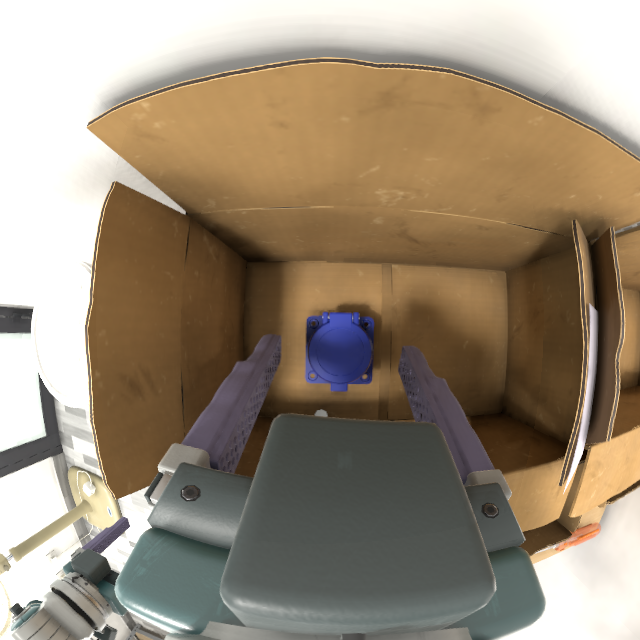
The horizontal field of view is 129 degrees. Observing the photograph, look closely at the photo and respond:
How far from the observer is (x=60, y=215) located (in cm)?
12.2

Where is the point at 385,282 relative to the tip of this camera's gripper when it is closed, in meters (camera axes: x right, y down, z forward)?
(0.043, -0.052, 0.071)

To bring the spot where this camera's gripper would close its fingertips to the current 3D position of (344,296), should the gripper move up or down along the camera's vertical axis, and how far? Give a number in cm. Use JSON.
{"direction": "up", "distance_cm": 3.9}

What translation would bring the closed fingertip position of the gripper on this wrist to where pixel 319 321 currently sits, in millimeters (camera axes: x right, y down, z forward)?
(-13, -19, 43)

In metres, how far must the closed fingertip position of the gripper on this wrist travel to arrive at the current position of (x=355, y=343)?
0.027

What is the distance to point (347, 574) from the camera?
0.070ft

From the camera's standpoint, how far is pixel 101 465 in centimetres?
7.4

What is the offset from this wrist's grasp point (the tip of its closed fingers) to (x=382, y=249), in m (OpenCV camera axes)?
(0.033, -0.071, 0.031)

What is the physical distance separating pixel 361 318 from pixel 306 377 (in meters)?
0.060

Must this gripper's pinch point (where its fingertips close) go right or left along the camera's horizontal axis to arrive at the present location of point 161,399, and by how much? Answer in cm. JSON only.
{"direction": "left", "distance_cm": 8.7}

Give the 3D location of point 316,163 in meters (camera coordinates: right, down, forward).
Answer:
(-0.001, -0.056, 0.091)

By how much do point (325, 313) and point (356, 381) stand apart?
2.23 inches

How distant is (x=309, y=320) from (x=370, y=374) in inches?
2.38

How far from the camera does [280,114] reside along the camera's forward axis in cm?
6.4

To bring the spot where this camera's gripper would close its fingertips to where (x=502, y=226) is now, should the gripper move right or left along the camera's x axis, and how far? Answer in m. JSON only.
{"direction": "right", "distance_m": 0.088}

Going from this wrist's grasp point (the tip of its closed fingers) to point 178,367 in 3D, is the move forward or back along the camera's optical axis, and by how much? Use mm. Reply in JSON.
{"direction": "back", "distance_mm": 37}

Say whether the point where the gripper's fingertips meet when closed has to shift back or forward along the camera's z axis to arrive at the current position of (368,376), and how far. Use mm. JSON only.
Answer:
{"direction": "forward", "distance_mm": 40}

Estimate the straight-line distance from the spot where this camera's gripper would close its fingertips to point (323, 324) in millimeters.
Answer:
33

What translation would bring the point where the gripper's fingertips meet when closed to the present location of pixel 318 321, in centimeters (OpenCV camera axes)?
(-1.4, -1.9, 4.3)

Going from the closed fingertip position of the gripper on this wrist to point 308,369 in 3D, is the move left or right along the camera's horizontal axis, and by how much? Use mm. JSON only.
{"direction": "left", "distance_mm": 21}
